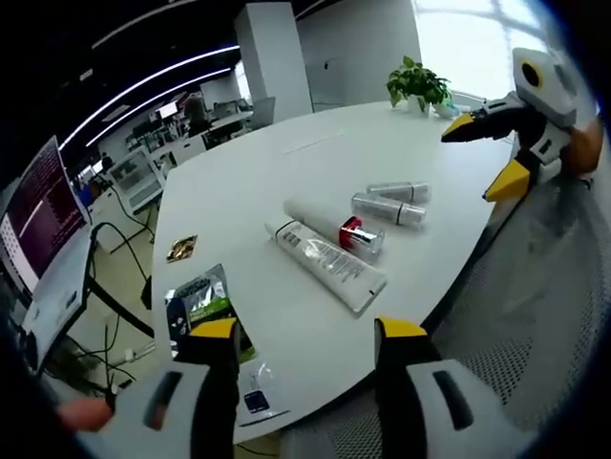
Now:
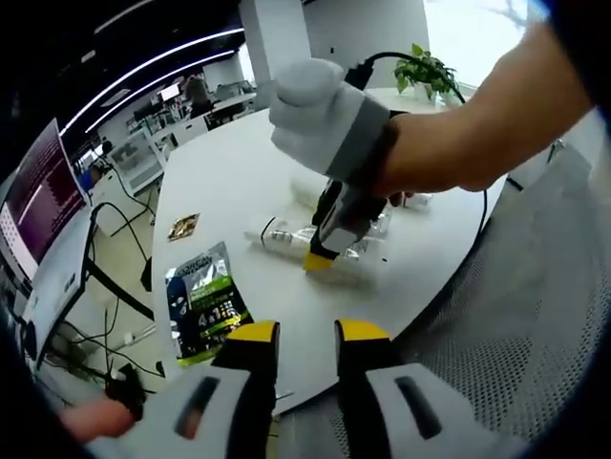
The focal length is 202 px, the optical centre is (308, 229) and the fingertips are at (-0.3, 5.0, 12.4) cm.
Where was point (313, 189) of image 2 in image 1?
[309, 211]
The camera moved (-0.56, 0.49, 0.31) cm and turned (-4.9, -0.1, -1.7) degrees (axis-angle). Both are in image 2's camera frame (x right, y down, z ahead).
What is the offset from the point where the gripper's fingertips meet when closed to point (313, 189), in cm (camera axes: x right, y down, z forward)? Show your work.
In image 1: (309, 211)
Lens distortion: small
Corrected for the turn = (309, 211) rotated by (4.9, 0.1, 1.7) degrees = (310, 193)
Parallax in y = 193 − 189 = 4 px, too small to triangulate
Estimated depth ≈ 29.6 cm
Right of the camera = (x − centre x) × depth ÷ focal length = (313 − 308) × 29.6 ÷ 202 = 0.7 cm
Down from the camera = (y − centre y) × depth ÷ focal length = (189 − 229) × 29.6 ÷ 202 = -5.9 cm
From the fingertips = (right, down, depth) − fingertips = (0.7, -5.9, 29.6) − (-0.3, 5.0, 12.4) = (1.0, -10.9, 17.2) cm
Between the fingers? no
